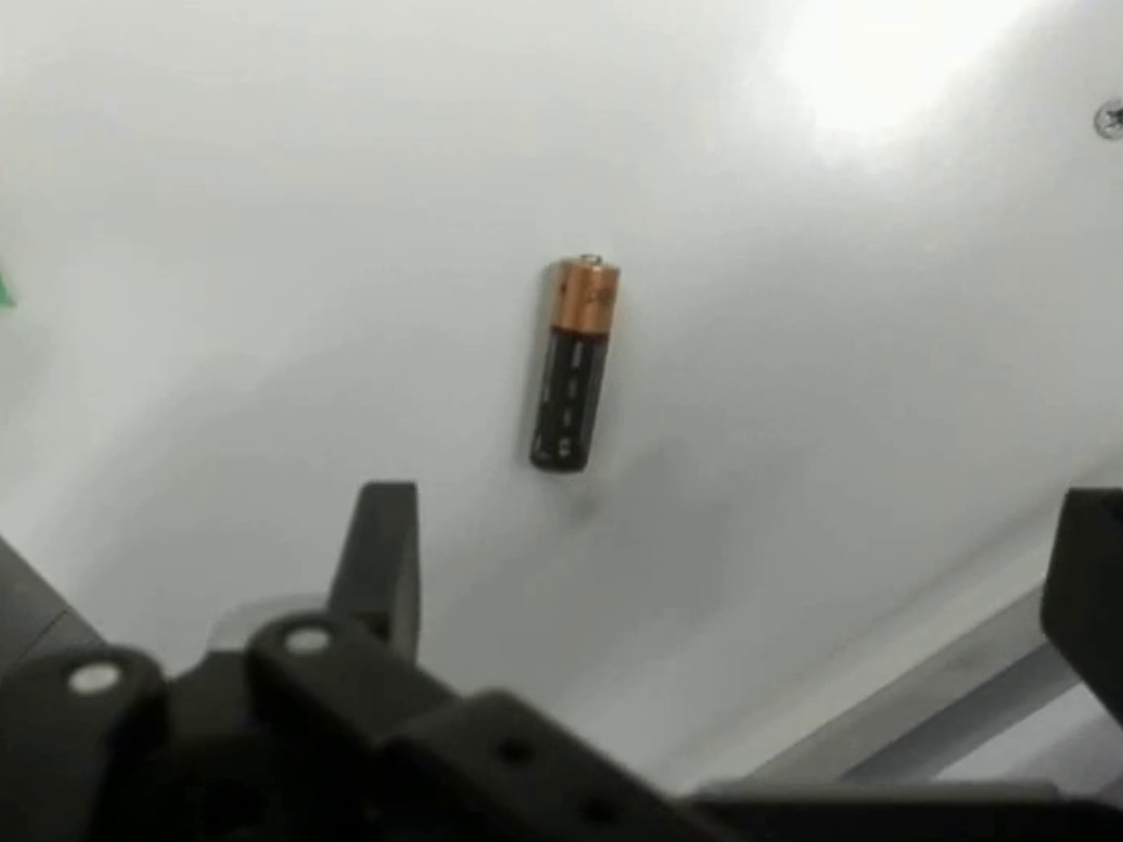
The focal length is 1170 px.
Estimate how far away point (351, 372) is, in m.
0.275
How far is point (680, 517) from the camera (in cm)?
28.0
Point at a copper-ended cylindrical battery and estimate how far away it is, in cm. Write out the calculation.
Position in the image: (585, 275)
Edges: (558, 471), (591, 254)
Apparent size = √((591 − 558)² + (471 − 254)²) = 219 px
True size ≈ 4.9 cm
Distance from the camera = focal length × true size ÷ apparent size = 1170 × 4.9 ÷ 219 = 26.2 cm
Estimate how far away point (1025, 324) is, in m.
0.263
